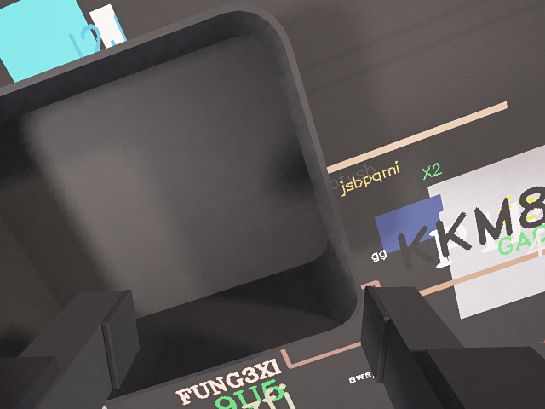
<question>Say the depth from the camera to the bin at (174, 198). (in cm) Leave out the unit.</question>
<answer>20.5</answer>
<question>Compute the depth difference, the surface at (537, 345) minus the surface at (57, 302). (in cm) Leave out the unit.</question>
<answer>4.1</answer>
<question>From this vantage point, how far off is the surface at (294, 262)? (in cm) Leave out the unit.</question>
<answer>22.5</answer>
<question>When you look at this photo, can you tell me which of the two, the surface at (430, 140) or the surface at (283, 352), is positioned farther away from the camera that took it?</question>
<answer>surface at (283, 352)</answer>
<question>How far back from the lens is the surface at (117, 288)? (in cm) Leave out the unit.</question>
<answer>22.3</answer>
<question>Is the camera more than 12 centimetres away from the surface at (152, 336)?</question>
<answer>yep</answer>
